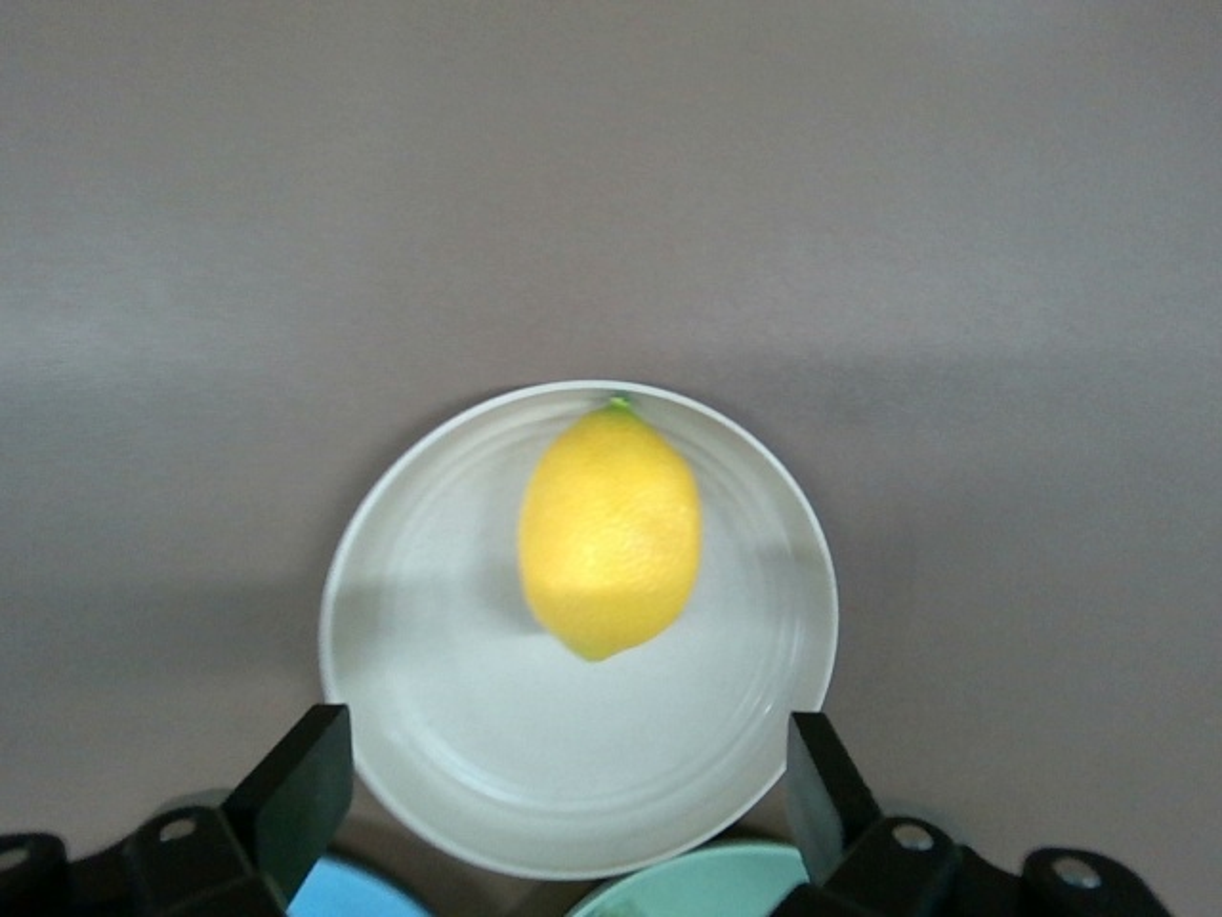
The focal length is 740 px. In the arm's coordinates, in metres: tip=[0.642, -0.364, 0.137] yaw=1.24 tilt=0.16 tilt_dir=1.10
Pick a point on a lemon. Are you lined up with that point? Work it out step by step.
Lemon: at (608, 524)
Going straight down, the gripper lands at: (547, 628)
Error right in the picture ≈ 0.019 m
Error up in the picture ≈ 0.036 m
Picture right, in the arm's axes = (cos(yaw), sin(yaw)) = (cos(1.24), sin(1.24)) = (0.325, 0.946)
Picture up, in the arm's axes = (-sin(yaw), cos(yaw)) = (-0.946, 0.325)
Move = error right × picture right + error up × picture up = 0.019 × (0.325, 0.946) + 0.036 × (-0.946, 0.325) = (-0.028, 0.030) m
Target = tip + move = (0.642, -0.364) + (-0.028, 0.030) = (0.614, -0.334) m
Length of the move = √((-0.028)² + 0.030²) = 0.041 m
Lined up (within 0.02 m)? 0.041 ≥ 0.02, so no
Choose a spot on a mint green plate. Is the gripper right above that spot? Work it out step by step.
Mint green plate: at (745, 877)
Going straight down, the gripper lands at: (547, 628)
Error right in the picture ≈ 0.084 m
Error up in the picture ≈ -0.130 m
Picture right, in the arm's axes = (cos(yaw), sin(yaw)) = (cos(1.24), sin(1.24)) = (0.325, 0.946)
Picture up, in the arm's axes = (-sin(yaw), cos(yaw)) = (-0.946, 0.325)
Move = error right × picture right + error up × picture up = 0.084 × (0.325, 0.946) + (-0.130) × (-0.946, 0.325) = (0.150, 0.037) m
Target = tip + move = (0.642, -0.364) + (0.150, 0.037) = (0.792, -0.327) m
Length of the move = √(0.150² + 0.037²) = 0.154 m
Lined up (within 0.02 m)? 0.154 ≥ 0.02, so no
